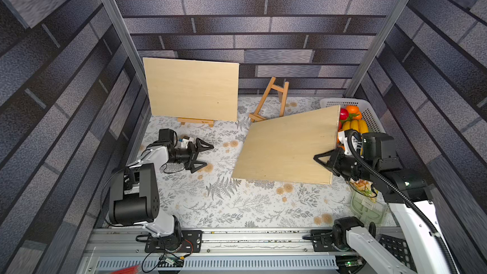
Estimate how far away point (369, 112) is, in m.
1.044
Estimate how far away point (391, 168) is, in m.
0.483
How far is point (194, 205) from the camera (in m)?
0.837
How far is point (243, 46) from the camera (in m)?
1.032
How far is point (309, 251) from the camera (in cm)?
74.4
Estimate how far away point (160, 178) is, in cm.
91.5
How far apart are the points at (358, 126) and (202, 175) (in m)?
0.753
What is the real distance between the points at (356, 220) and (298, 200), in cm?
22.7
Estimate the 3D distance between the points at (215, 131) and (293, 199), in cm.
49.8
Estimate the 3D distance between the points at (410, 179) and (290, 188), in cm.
50.7
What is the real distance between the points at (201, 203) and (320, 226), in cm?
48.2
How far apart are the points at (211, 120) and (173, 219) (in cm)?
50.0
